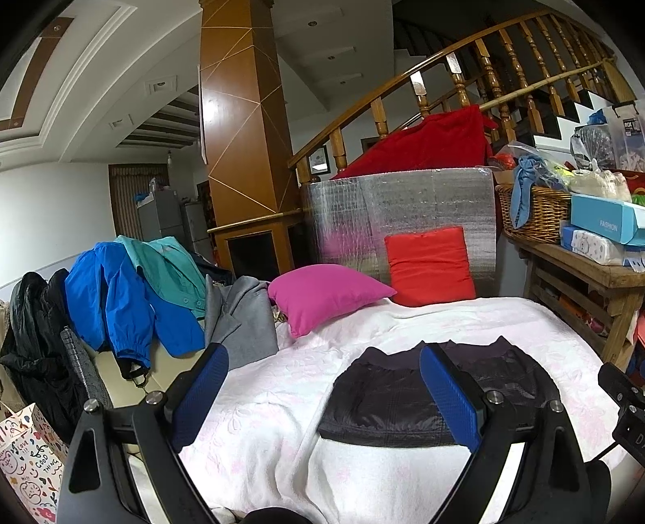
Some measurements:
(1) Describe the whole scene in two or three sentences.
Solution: A cluttered indoor space has a white-covered bed with cushions and a dark garment on it, next to a heap of clothes on the left. Behind it, a staircase rises to the right, and a wooden table holds a basket and packages. Two black gripper arms with blue pads reach in from the bottom of the view.
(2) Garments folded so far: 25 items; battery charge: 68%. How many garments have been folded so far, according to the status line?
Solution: 25 items
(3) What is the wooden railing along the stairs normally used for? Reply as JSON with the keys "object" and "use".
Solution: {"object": "stair railing", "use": "holding on to for support and preventing falls"}
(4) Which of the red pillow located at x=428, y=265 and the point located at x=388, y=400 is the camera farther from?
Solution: the red pillow
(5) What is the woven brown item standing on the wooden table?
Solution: A wicker basket
